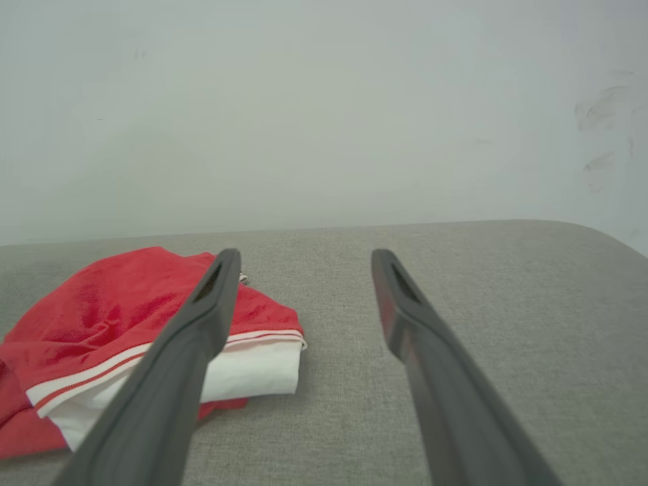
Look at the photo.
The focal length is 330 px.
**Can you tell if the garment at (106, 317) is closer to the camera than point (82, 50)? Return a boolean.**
True

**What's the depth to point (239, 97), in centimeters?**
About 53.3 cm

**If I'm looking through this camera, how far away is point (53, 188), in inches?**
About 23.9 in

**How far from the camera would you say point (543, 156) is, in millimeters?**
About 575 mm

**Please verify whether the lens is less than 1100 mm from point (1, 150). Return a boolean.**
True

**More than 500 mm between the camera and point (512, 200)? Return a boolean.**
True

